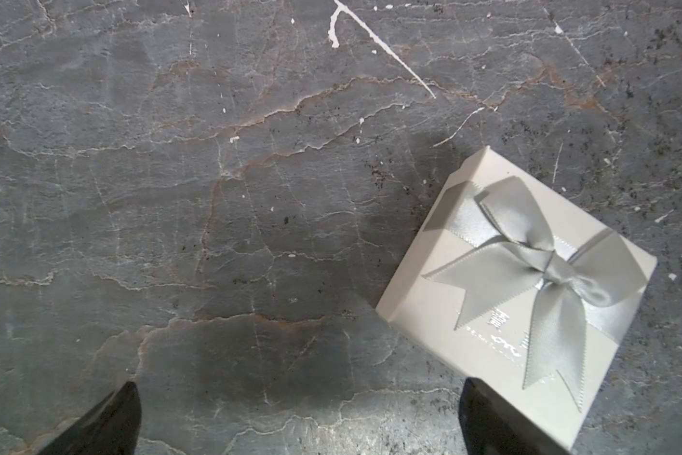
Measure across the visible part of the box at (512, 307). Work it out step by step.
True size ≈ 7.2 cm
Endpoints: (467, 376), (578, 208)
Size in pixels = √((578 - 467)² + (376 - 208)²) = 201 px
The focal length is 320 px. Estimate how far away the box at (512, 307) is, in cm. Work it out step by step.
Distance from the camera = focal length · true size / size in pixels = 320 · 7.2 / 201 = 11.5 cm
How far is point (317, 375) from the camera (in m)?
0.144
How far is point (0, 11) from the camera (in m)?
0.162
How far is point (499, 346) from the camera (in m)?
0.115
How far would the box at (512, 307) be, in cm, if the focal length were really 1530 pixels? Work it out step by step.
Distance from the camera = focal length · true size / size in pixels = 1530 · 7.2 / 201 = 54.8 cm
